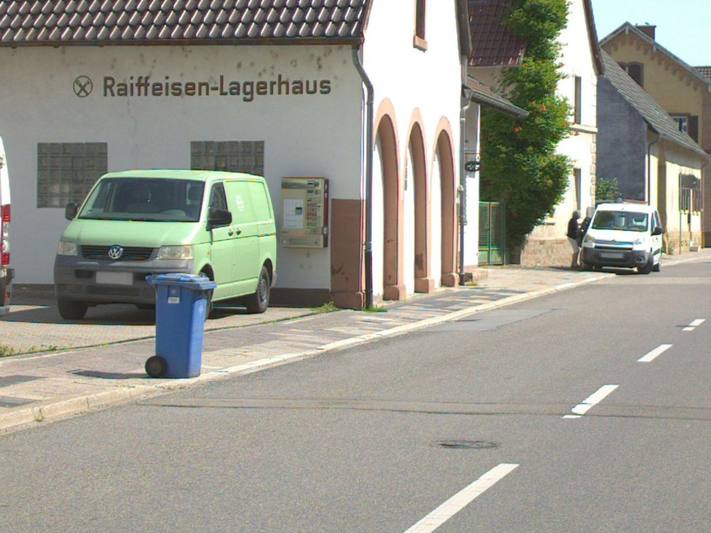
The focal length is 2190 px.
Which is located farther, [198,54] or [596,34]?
[596,34]

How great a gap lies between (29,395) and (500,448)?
426cm

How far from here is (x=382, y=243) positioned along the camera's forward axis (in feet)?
107

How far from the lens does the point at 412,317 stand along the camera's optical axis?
31.2 m

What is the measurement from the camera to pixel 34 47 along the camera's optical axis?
1323 inches

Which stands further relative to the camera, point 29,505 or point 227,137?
point 227,137

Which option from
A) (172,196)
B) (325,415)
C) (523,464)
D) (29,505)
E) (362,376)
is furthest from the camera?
(172,196)

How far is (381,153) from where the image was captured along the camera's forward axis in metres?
32.5

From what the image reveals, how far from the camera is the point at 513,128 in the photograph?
56.8 m

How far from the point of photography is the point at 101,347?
2256 centimetres

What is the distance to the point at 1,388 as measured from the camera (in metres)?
17.3

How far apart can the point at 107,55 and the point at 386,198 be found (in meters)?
5.04

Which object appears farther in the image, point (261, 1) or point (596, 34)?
point (596, 34)

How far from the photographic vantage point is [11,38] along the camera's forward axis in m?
33.5

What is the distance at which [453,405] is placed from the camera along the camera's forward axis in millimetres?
17309

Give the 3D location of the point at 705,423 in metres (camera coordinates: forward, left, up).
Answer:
(16.02, -2.56, -1.14)

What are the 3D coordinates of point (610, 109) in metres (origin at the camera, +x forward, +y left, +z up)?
(64.82, -7.56, 4.63)

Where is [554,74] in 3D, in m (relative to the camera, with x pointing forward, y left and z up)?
(56.66, -5.17, 4.95)

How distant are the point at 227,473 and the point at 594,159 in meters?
51.1

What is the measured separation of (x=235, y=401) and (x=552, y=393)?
272 cm

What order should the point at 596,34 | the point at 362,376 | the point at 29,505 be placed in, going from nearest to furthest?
1. the point at 29,505
2. the point at 362,376
3. the point at 596,34

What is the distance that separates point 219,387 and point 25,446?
5.40 meters

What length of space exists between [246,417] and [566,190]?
41.5m
